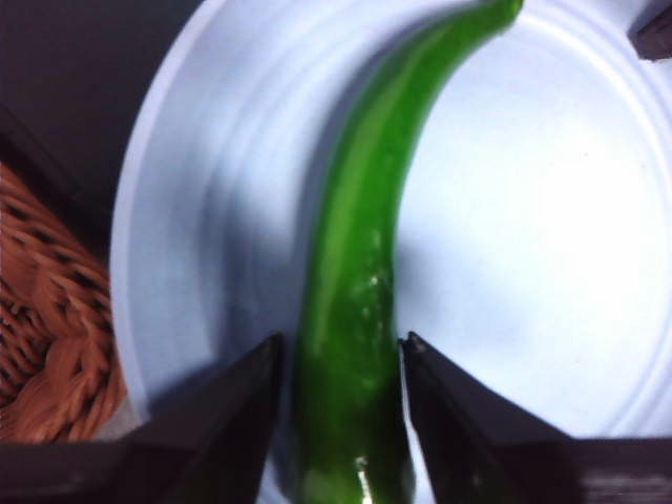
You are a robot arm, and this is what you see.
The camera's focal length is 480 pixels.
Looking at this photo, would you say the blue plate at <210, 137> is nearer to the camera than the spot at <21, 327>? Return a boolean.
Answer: True
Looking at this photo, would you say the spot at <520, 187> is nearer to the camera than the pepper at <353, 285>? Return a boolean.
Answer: False
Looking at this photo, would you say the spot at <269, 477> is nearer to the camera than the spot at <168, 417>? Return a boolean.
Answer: False
